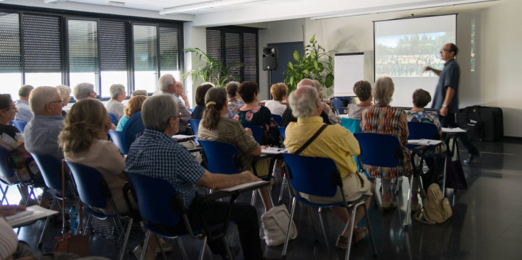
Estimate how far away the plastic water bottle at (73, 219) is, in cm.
385.5
